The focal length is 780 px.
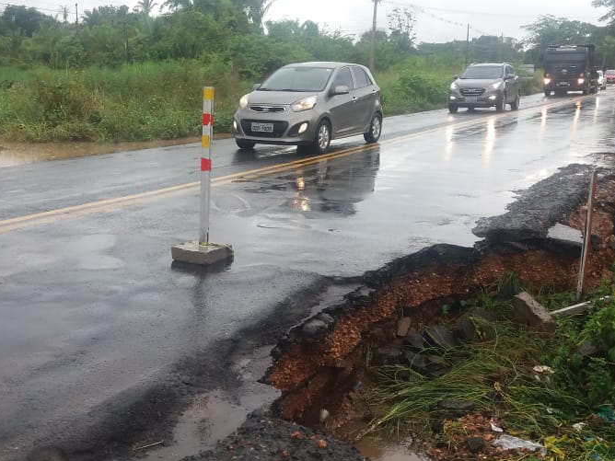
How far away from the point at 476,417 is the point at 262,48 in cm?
2593

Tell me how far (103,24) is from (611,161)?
2926cm

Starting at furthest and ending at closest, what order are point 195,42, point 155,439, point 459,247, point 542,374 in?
point 195,42 → point 459,247 → point 542,374 → point 155,439

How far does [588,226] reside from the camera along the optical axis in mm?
6433

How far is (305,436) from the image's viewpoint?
11.6 ft

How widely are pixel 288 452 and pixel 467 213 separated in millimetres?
5731

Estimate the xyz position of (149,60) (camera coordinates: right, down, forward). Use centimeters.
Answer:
(-580, -626, 2814)

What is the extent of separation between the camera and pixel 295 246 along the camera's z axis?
22.9 ft

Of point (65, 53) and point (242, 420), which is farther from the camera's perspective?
point (65, 53)

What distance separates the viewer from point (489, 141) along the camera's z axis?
56.4 feet

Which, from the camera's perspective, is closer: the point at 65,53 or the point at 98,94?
the point at 98,94

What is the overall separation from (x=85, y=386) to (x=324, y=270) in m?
2.68

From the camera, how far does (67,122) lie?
1709 centimetres

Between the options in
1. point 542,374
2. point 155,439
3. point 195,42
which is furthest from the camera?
point 195,42

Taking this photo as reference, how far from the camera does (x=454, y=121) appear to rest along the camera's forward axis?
75.8ft

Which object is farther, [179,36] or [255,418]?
[179,36]

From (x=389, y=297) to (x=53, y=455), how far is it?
336cm

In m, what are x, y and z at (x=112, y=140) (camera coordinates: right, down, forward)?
(-4.25, -1.97, 16.68)

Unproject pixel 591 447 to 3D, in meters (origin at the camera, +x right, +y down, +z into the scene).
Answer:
(1.51, 1.16, 4.28)

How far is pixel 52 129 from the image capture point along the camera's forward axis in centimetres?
1658

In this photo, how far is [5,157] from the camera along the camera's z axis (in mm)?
13233

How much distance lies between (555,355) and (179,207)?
4608mm

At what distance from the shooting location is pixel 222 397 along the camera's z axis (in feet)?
12.8
